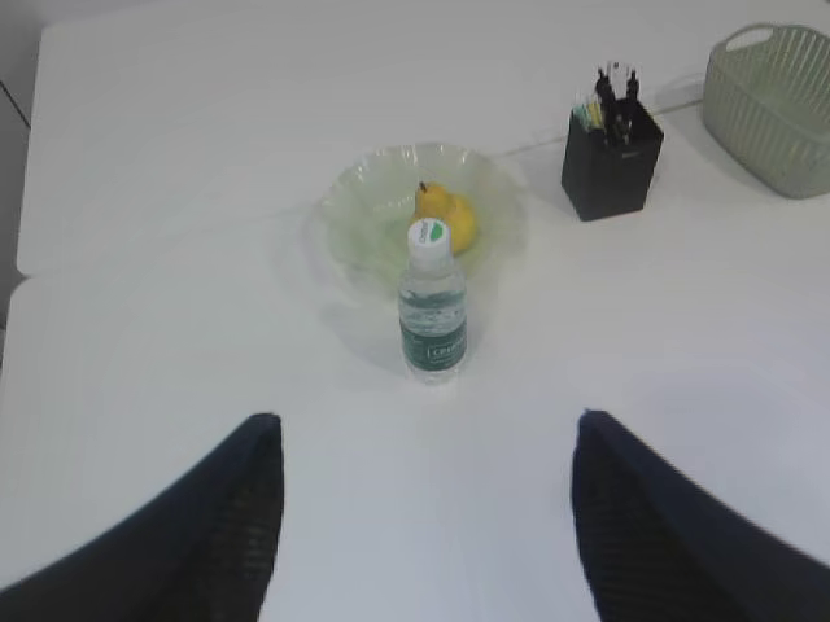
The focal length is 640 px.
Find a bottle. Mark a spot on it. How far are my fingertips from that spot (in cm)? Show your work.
Where the fingertips would meet: at (427, 458), depth: about 12.0 cm
Bottle: at (433, 284), depth: about 50.3 cm
Forward = object depth - fingertip depth = 50.3 - 12.0 = 38.3 cm
Right of the fingertips: about 1.2 cm
Down from the fingertips: about -3.6 cm
Straight-line distance = sqrt(forward^2 + right^2 + down^2) = sqrt(38.3^2 + 1.2^2 + (-3.6)^2) = 38.5 cm
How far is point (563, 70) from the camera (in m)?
0.906
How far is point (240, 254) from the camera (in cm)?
73.0
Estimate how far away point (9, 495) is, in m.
0.566
